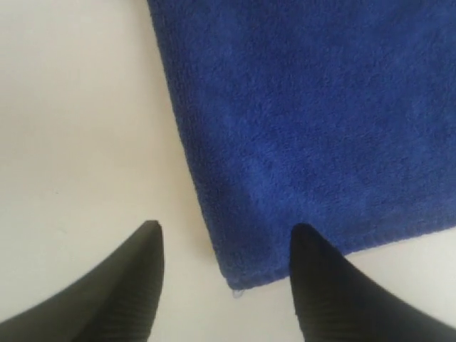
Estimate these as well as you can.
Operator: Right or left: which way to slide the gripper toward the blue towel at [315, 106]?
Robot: right
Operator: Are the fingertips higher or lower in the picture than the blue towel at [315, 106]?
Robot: lower
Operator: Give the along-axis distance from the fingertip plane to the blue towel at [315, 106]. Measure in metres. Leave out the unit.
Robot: 0.048
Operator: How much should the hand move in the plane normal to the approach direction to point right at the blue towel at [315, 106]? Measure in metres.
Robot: right by 0.039; up by 0.039
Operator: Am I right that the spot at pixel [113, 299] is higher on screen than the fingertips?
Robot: no
